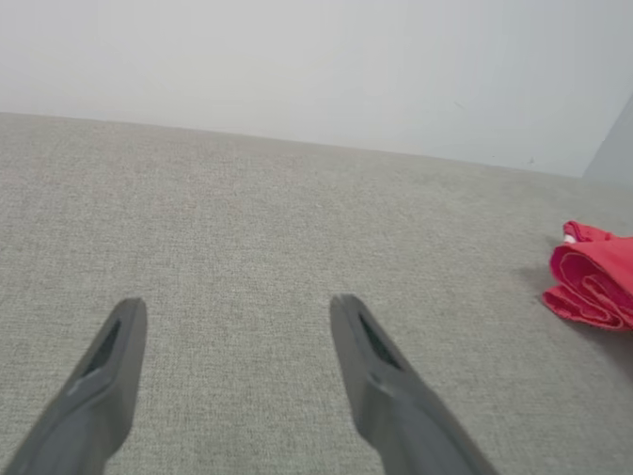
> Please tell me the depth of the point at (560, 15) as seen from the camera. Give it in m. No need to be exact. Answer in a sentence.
The distance from the camera to the point at (560, 15) is 0.68 m.
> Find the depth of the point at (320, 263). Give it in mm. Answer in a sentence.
From where the picture was taken, the point at (320, 263) is about 295 mm away.
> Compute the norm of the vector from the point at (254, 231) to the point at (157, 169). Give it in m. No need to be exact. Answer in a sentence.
The point at (254, 231) and the point at (157, 169) are 0.11 m apart.
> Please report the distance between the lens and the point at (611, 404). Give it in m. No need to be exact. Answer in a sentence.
Seen from the camera, the point at (611, 404) lies at a depth of 0.26 m.
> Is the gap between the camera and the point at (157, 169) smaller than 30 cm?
nope
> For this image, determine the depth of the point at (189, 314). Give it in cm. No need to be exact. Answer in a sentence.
The point at (189, 314) lies at roughly 24 cm from the camera.
